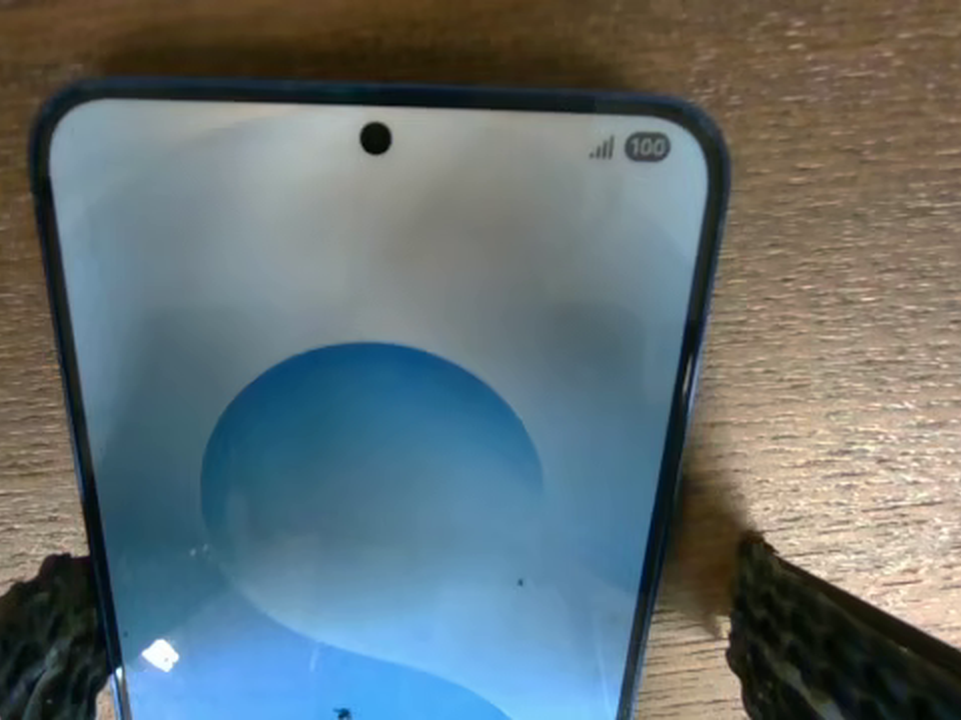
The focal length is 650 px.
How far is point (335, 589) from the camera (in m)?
0.087
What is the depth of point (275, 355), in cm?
7.7
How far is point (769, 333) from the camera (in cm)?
8.6
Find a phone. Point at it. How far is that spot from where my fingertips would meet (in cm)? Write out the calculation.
Where the fingertips would meet: pixel (421, 590), depth: about 9.5 cm
Phone: pixel (379, 271), depth: about 7.4 cm
Forward = object depth - fingertip depth = 7.4 - 9.5 = -2.1 cm
Right of the fingertips: about -0.5 cm
Down from the fingertips: about -4.4 cm
Straight-line distance = sqrt(forward^2 + right^2 + down^2) = sqrt((-2.1)^2 + (-0.5)^2 + (-4.4)^2) = 4.9 cm
